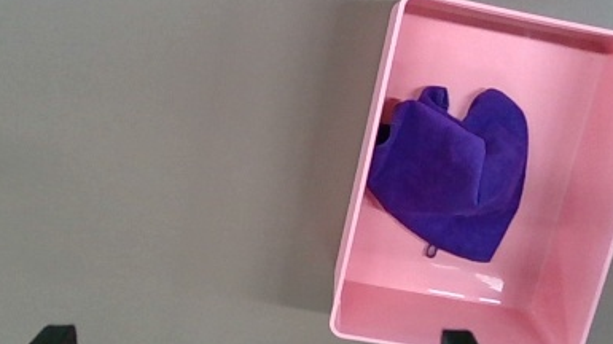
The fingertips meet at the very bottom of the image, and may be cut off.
**Is the cloth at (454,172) inside 71cm of the manipulator's finger tips? Return a boolean.**
True

